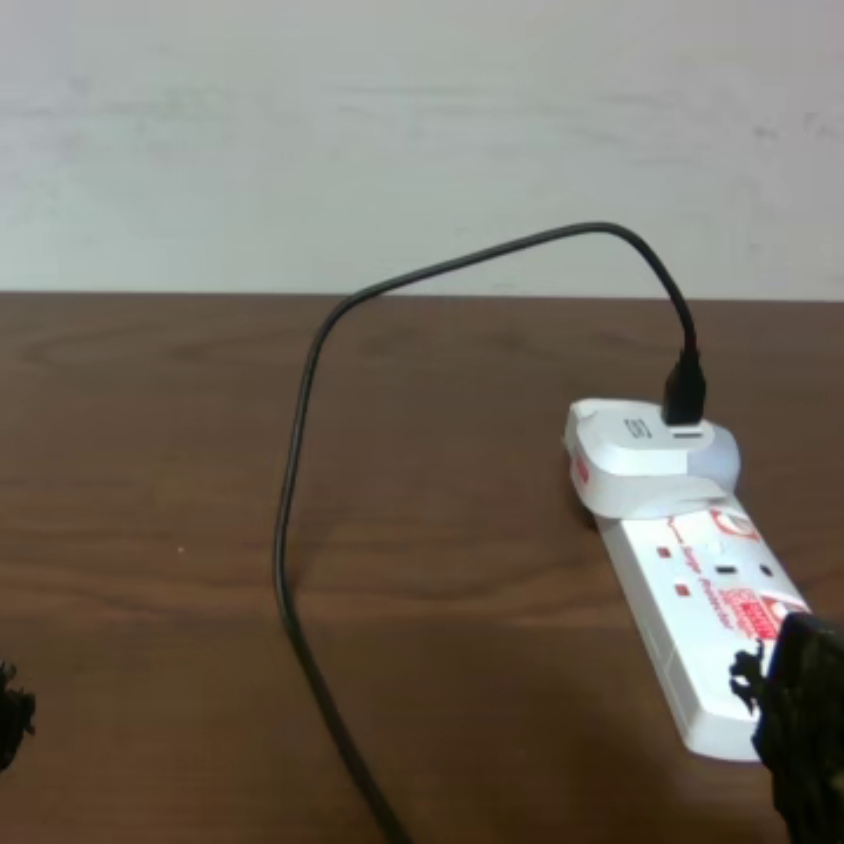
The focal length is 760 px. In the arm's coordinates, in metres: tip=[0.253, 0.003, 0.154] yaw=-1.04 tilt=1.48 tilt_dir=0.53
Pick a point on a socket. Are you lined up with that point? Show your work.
Socket: pixel (716, 596)
Spot straight below the gripper: below the image
Gap right in the image: about 0.135 m
Gap up in the image: about 0.161 m
Image right, in the arm's axes = (cos(yaw), sin(yaw)) = (cos(-1.04), sin(-1.04)) = (0.506, -0.862)
Image up, in the arm's axes = (-sin(yaw), cos(yaw)) = (0.862, 0.506)
Move = gap right * image right + gap up * image up = 0.135 * (0.506, -0.862) + 0.161 * (0.862, 0.506) = (0.207, -0.035) m
Target = tip + move = (0.253, 0.003) + (0.207, -0.035) = (0.460, -0.032) m
Distance to move = sqrt(0.207^2 + (-0.035)^2) = 0.210 m
Lined up (within 0.02 m)? 0.210 >= 0.02, so no
